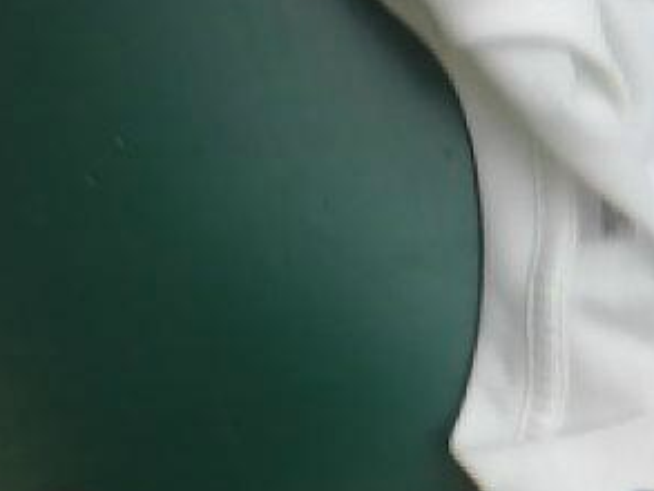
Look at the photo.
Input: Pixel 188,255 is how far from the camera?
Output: Looks like 0.296 metres.
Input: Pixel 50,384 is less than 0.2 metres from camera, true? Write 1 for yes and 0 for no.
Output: 0
